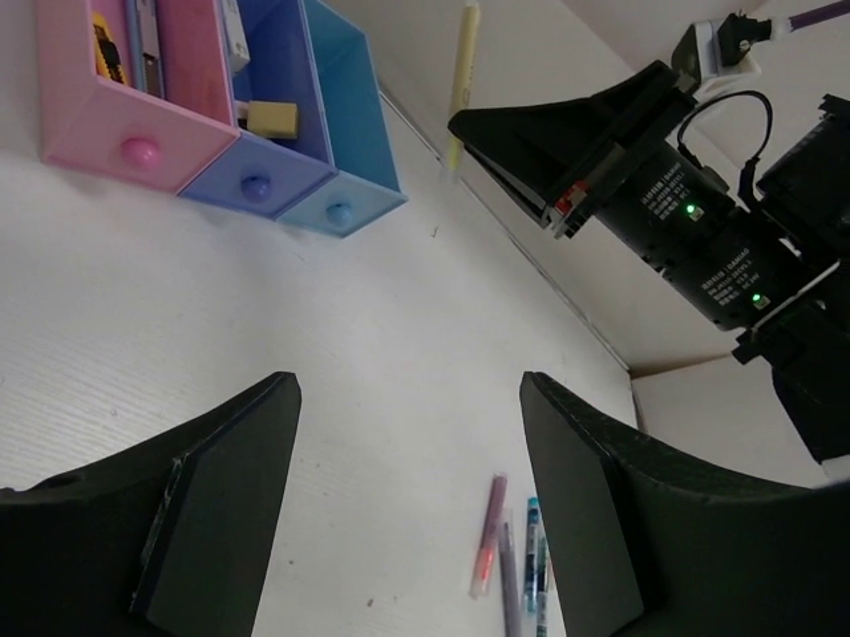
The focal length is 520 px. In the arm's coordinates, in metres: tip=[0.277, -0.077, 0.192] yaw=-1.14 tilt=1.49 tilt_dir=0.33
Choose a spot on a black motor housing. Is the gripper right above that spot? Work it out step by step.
Black motor housing: at (692, 247)
Going straight down, the gripper lands at: (126, 490)
Error right in the picture ≈ 0.161 m
Error up in the picture ≈ 0.120 m
Picture right, in the arm's axes = (cos(yaw), sin(yaw)) = (cos(-1.14), sin(-1.14)) = (0.418, -0.909)
Picture up, in the arm's axes = (-sin(yaw), cos(yaw)) = (0.909, 0.418)
Move = error right × picture right + error up × picture up = 0.161 × (0.418, -0.909) + 0.120 × (0.909, 0.418) = (0.176, -0.096) m
Target = tip + move = (0.277, -0.077) + (0.176, -0.096) = (0.453, -0.173) m
Distance to move = √(0.176² + (-0.096)²) = 0.200 m
Lined up (within 0.02 m)? 0.200 ≥ 0.02, so no
